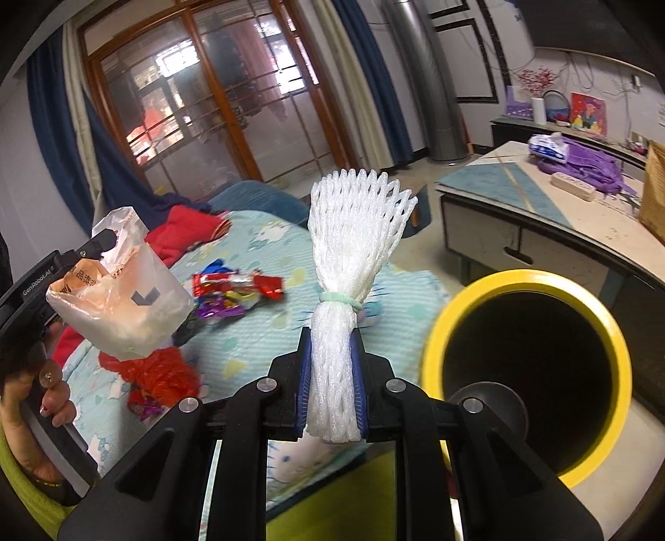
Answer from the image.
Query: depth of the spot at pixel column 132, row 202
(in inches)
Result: 46.2 inches
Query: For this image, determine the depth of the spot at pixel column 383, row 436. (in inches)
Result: 2.4 inches
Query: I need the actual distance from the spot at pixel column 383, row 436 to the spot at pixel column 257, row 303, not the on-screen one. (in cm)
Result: 29.2 centimetres
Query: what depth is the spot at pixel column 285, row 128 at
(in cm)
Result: 179.7 centimetres
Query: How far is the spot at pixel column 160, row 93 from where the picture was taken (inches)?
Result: 46.7 inches
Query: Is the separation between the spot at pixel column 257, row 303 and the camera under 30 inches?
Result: Yes
